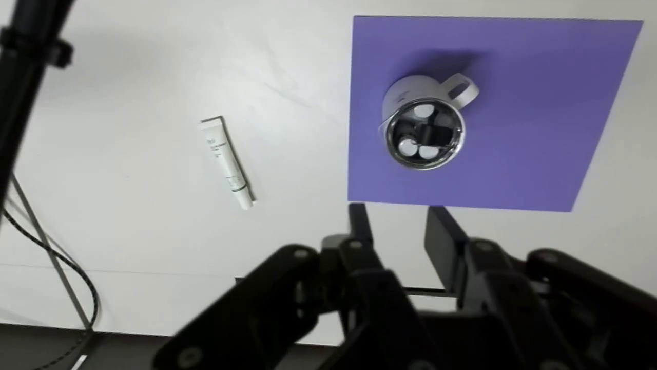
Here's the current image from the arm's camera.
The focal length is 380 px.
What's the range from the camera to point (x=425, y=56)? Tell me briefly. Close to 460 millimetres.
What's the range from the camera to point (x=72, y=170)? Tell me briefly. Close to 589 millimetres.
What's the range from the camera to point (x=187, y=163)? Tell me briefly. Close to 566 millimetres.
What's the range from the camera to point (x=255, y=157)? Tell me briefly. Close to 551 millimetres.
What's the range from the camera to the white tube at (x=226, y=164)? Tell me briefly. Close to 541 millimetres.
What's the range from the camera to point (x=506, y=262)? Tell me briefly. Close to 118 millimetres.
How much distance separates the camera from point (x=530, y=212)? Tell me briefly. Estimated at 561 millimetres.
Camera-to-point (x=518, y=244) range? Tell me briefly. Depth: 593 millimetres.
